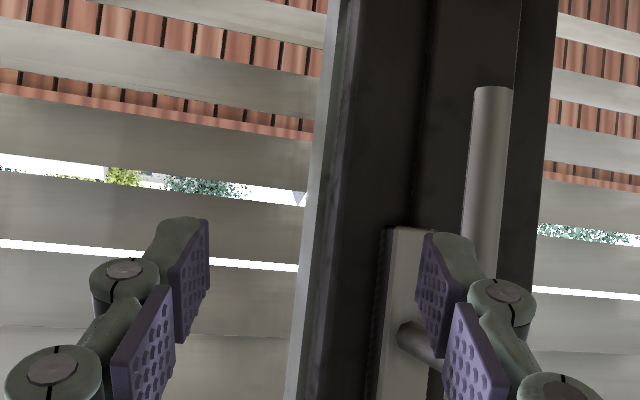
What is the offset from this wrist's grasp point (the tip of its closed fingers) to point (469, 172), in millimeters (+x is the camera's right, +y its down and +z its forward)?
(63, -35, 78)

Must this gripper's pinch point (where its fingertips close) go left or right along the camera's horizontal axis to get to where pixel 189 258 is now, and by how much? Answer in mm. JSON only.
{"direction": "left", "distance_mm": 31}

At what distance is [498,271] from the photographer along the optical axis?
30.4cm

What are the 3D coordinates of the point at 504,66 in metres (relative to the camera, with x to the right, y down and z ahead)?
(0.102, -0.074, 0.291)

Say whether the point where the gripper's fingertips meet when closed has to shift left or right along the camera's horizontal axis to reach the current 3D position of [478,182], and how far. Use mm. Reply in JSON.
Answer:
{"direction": "right", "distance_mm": 66}

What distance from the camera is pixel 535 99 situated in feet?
1.025

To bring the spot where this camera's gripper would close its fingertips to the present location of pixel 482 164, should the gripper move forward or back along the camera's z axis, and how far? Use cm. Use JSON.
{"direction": "forward", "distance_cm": 7.4}

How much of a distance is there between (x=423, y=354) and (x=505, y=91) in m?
0.119

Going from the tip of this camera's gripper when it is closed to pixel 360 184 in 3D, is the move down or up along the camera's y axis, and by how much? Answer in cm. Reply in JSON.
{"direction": "up", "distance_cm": 3.2}

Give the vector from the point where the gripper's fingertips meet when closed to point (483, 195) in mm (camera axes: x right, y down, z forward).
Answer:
(68, -25, 73)

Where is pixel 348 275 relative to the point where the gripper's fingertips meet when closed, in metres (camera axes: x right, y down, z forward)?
(0.017, 0.017, 0.140)

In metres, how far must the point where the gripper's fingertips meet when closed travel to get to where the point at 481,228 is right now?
0.099

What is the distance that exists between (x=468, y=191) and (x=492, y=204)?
0.011 meters

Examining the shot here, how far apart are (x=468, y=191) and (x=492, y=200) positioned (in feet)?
0.034

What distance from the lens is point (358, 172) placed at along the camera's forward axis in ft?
0.918

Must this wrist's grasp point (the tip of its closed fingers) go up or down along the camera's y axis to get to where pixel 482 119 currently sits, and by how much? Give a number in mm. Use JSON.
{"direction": "up", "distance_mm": 56}

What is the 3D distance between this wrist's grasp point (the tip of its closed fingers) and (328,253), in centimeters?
14.7

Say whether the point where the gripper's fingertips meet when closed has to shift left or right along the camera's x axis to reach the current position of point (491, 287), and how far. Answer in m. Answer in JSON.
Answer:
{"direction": "right", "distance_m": 0.041}

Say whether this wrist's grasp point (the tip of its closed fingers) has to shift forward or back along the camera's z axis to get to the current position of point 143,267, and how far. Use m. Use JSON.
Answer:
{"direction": "back", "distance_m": 0.018}

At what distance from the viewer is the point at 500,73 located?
11.43 inches
